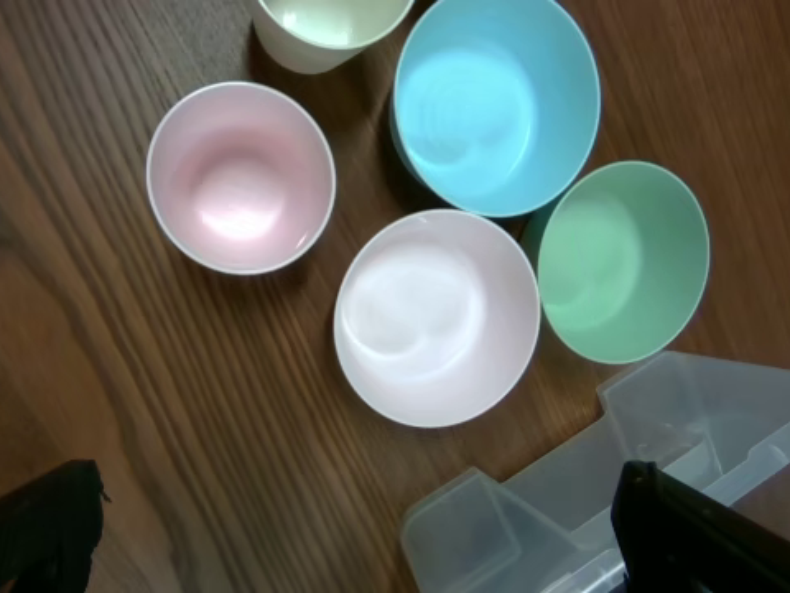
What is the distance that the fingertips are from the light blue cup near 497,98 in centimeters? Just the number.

28.8

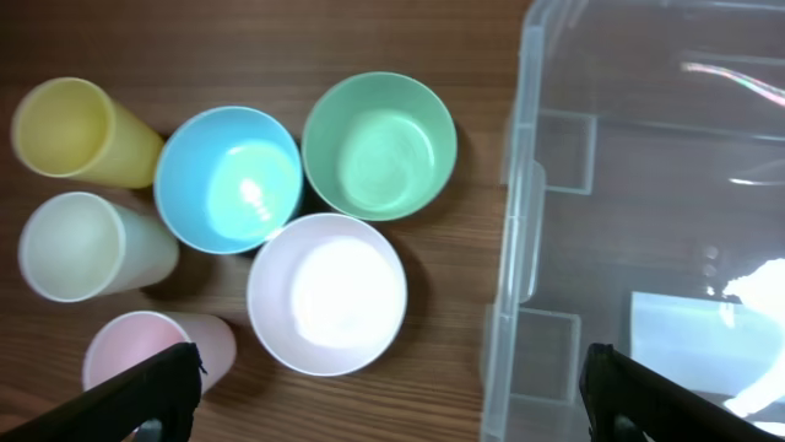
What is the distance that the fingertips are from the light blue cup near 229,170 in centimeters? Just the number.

31.3

